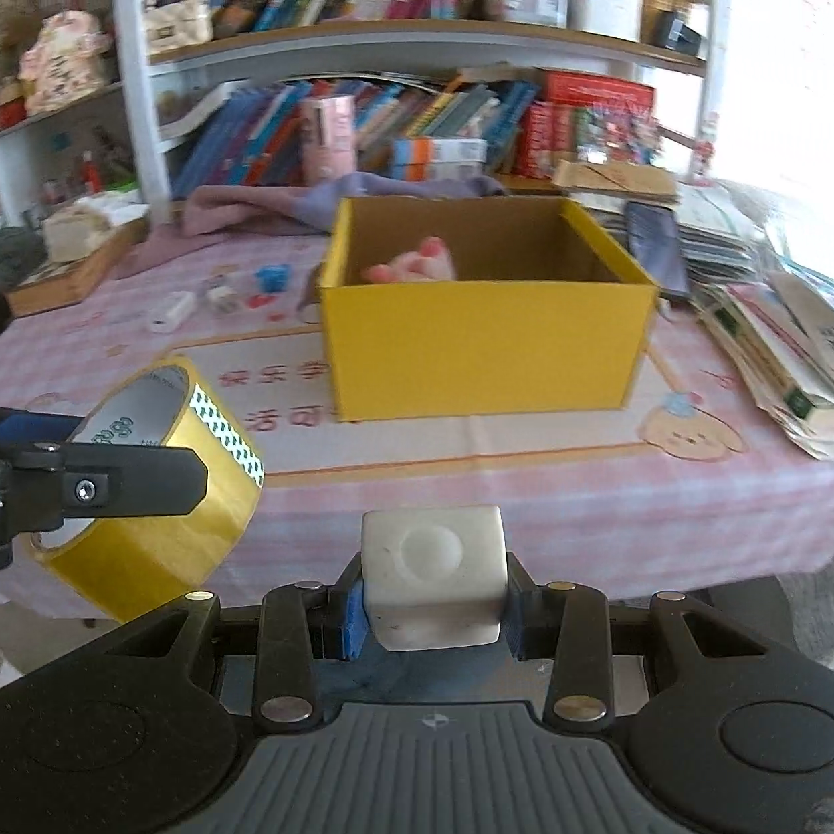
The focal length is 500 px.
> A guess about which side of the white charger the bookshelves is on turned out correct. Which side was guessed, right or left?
right
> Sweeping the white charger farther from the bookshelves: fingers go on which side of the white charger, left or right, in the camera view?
right
